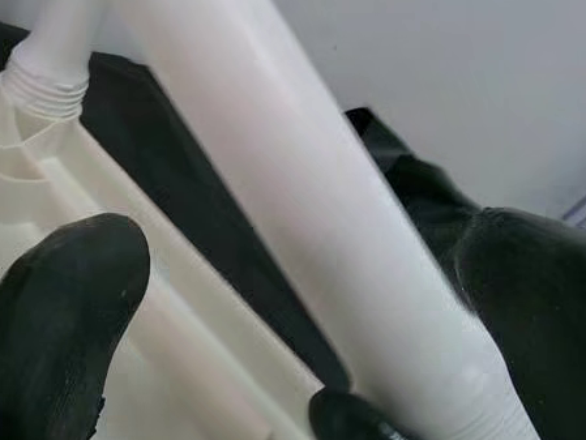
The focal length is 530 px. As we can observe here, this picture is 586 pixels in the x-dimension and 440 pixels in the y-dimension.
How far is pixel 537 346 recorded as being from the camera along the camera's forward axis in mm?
81

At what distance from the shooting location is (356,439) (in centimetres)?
11.9

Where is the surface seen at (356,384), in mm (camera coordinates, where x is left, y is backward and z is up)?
(-16, -138, -42)

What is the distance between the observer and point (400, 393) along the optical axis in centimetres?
13.2

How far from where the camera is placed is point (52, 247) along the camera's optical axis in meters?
0.08

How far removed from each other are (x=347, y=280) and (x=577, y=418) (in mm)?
61

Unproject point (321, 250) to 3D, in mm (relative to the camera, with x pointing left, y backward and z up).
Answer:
(-7, -126, -7)

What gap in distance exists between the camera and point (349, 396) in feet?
0.41

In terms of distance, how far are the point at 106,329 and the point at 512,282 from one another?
0.06 metres

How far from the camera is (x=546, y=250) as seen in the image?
8.0cm

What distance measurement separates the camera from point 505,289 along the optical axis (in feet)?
0.29

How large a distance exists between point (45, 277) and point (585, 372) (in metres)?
0.07

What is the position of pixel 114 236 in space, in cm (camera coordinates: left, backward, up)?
(3.0, -8.8, -0.3)

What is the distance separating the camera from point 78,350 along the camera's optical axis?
6.8 centimetres

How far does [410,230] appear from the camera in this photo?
5.34 inches
